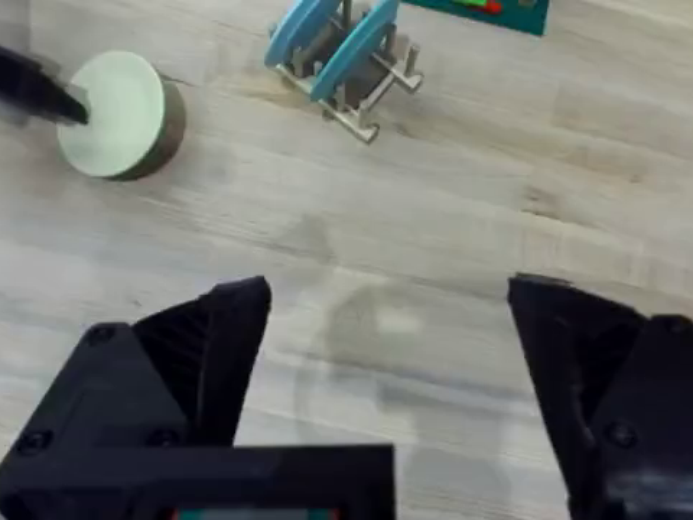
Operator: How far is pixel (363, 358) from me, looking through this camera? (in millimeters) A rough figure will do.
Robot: 493 mm
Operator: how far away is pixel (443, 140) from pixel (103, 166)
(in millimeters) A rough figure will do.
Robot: 312 mm
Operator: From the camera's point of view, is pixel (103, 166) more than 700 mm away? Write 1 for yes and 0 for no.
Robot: 0
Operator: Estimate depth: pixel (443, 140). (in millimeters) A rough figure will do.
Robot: 506 mm
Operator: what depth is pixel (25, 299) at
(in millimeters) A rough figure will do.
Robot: 497 mm
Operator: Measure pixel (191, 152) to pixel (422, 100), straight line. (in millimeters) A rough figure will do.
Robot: 225 mm
